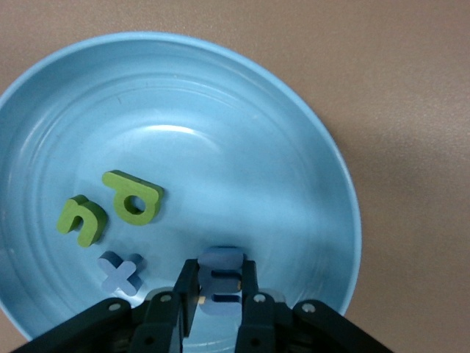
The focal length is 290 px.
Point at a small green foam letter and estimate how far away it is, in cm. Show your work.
Pixel: (129, 187)
Edge pixels: (121, 217), (136, 178)
Span in pixels = sqrt((136 - 121)^2 + (217 - 178)^2) = 42 px
Physical span: about 2.3 cm
Distance from the camera = focal length * physical span / span in pixels = 290 * 2.3 / 42 = 15.9 cm
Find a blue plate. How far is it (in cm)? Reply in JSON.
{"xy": [173, 110], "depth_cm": 14.6}
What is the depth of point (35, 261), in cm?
16.7
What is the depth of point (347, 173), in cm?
12.3
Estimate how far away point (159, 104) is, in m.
0.15
